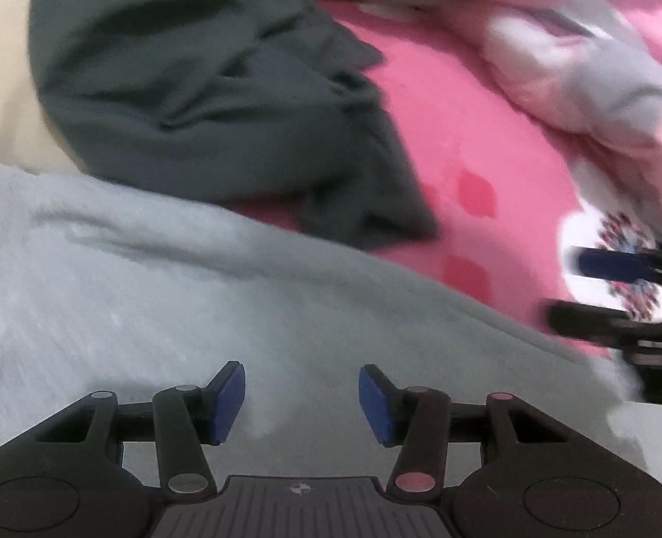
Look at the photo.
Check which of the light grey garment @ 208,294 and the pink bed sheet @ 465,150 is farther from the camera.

the pink bed sheet

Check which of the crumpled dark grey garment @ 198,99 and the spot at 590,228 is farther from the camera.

the spot at 590,228

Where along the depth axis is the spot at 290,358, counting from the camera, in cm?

18.5 centimeters

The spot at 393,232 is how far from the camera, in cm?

23.4 centimeters

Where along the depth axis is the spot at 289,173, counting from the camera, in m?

0.214 meters

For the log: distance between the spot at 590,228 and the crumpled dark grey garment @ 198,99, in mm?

314 millimeters

